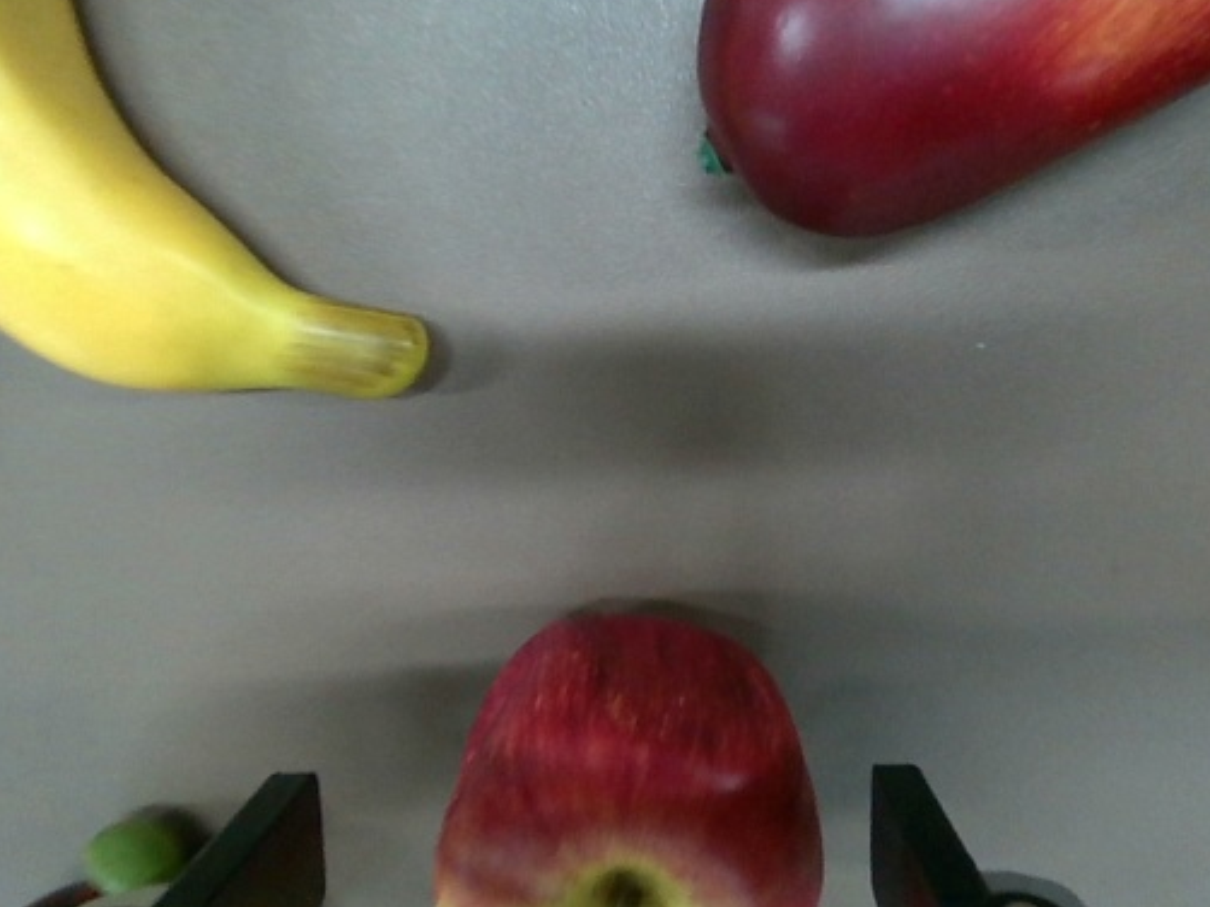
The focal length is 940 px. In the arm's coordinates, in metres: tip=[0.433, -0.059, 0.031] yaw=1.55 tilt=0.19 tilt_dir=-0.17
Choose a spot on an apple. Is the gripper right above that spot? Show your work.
Apple: at (632, 838)
Going straight down, the gripper lands at: (602, 790)
Error right in the picture ≈ 0.007 m
Error up in the picture ≈ 0.003 m
Picture right, in the arm's axes = (cos(yaw), sin(yaw)) = (cos(1.55), sin(1.55)) = (0.021, 1.000)
Picture up, in the arm's axes = (-sin(yaw), cos(yaw)) = (-1.000, 0.021)
Move = error right × picture right + error up × picture up = 0.007 × (0.021, 1.000) + 0.003 × (-1.000, 0.021) = (-0.003, 0.007) m
Target = tip + move = (0.433, -0.059) + (-0.003, 0.007) = (0.430, -0.052) m
Distance to move = √((-0.003)² + 0.007²) = 0.008 m
Lined up (within 0.02 m)? 0.008 < 0.02, so yes
